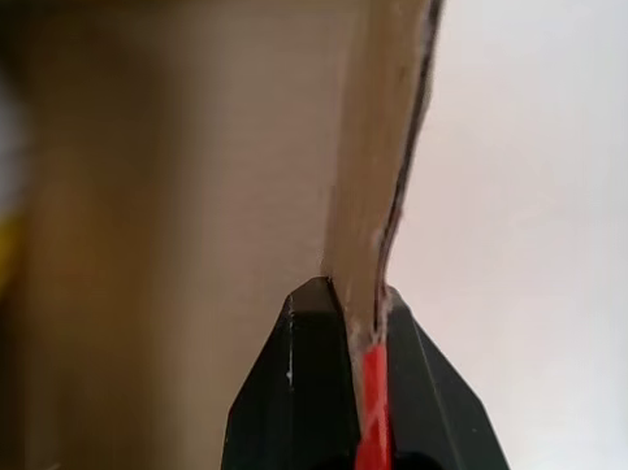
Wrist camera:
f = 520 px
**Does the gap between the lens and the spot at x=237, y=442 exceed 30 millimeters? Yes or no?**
Yes

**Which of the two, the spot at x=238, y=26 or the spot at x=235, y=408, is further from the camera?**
spot at x=238, y=26

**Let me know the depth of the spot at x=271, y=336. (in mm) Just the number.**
73

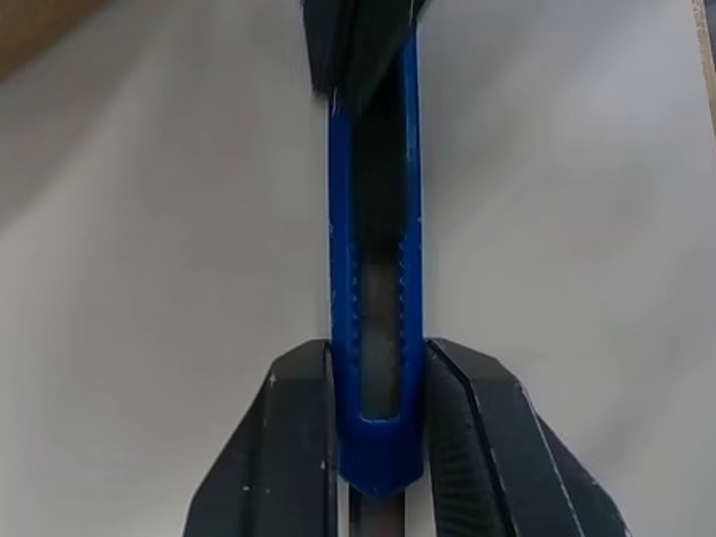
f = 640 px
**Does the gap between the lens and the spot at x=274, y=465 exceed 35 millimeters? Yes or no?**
Yes

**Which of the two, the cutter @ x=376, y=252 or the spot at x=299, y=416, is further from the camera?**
cutter @ x=376, y=252

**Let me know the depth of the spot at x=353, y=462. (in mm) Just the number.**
93

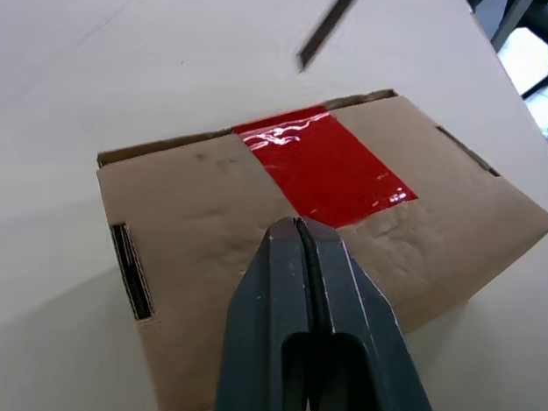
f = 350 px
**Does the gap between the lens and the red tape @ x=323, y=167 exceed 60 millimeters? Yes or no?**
Yes

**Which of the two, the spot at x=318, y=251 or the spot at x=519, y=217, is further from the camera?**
spot at x=519, y=217

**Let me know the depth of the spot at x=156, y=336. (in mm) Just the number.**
81

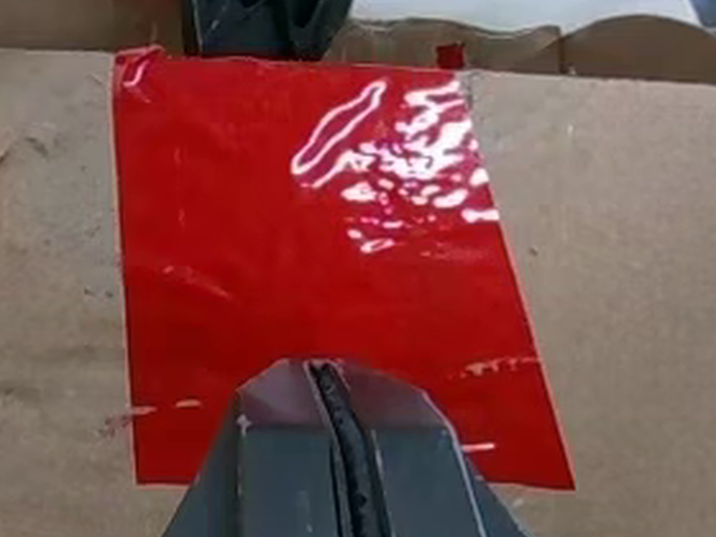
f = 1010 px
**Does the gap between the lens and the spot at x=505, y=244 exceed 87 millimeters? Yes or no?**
Yes

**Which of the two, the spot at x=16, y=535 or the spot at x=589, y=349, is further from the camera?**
spot at x=589, y=349

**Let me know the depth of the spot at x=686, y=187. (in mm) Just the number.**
137

